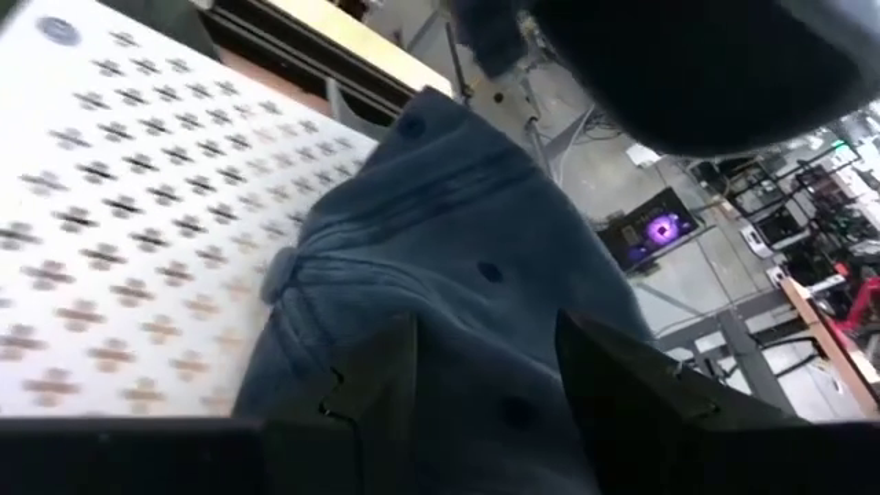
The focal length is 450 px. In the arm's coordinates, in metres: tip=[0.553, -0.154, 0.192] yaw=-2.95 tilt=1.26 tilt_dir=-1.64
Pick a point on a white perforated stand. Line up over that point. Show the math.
White perforated stand: at (169, 167)
Where the gripper would land: (471, 334)
Error right in the image ≈ -0.081 m
Error up in the image ≈ 0.044 m
Image right, in the arm's axes = (cos(yaw), sin(yaw)) = (cos(-2.95), sin(-2.95)) = (-0.982, -0.190)
Image up, in the arm's axes = (-sin(yaw), cos(yaw)) = (0.190, -0.982)
Move = error right × image right + error up × image up = -0.081 × (-0.982, -0.190) + 0.044 × (0.190, -0.982) = (0.088, -0.028) m
Goal = tip + move = (0.553, -0.154) + (0.088, -0.028) = (0.641, -0.182) m
Distance to move = √(0.088² + (-0.028)²) = 0.092 m
Lined up to begin with (within 0.02 m)? 0.092 ≥ 0.02, so no
